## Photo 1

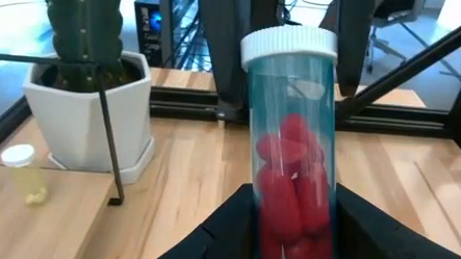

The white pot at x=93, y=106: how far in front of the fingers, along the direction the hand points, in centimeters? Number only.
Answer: 24.1
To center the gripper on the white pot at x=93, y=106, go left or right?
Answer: left
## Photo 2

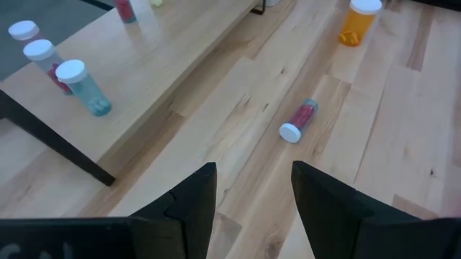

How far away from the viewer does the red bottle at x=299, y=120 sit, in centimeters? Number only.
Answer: 29.6
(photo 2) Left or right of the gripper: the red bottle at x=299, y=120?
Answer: right
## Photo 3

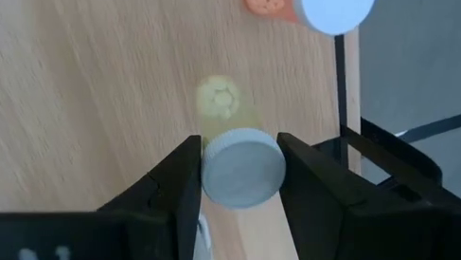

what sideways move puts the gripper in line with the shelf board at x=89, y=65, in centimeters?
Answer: 6.5 left
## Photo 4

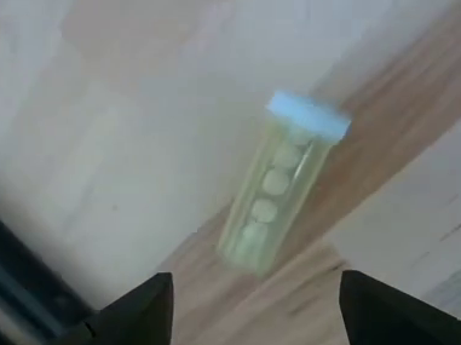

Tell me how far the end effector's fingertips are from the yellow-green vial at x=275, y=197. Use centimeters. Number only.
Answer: 5.5
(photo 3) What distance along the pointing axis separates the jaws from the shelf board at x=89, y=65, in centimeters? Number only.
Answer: 4.2
